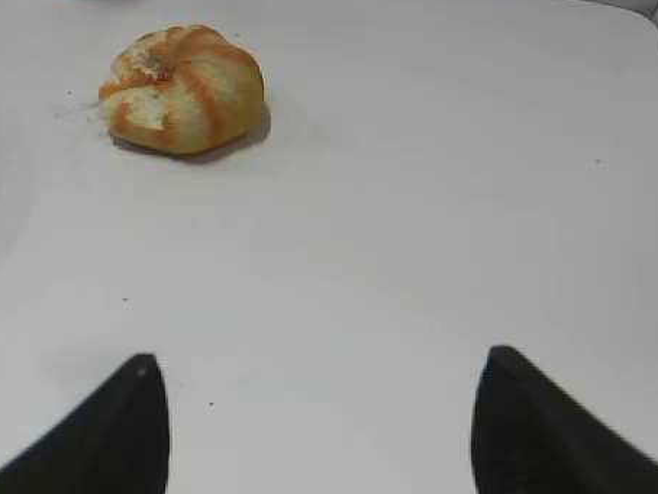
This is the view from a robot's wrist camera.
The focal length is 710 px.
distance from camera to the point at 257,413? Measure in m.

The depth is 0.338 metres.

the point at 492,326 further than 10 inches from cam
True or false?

true

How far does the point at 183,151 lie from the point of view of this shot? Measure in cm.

I'd estimate 43.6 centimetres.

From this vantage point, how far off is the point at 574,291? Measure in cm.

That's 40.0 centimetres.

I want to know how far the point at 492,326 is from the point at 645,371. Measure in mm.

Best guess: 80 millimetres.

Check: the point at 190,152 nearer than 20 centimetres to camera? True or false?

false

